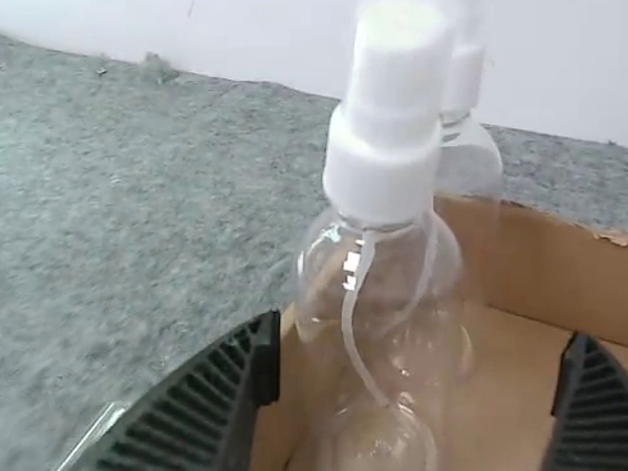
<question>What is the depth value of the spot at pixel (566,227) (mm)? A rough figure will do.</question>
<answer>201</answer>
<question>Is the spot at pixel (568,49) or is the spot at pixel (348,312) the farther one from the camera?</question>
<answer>spot at pixel (568,49)</answer>
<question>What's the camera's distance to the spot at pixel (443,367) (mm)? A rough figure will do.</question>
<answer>217</answer>
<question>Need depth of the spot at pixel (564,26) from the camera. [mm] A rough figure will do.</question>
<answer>314</answer>
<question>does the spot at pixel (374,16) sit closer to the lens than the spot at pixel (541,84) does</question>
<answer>Yes</answer>
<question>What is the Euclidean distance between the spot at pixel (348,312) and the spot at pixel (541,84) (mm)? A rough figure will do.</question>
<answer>260</answer>
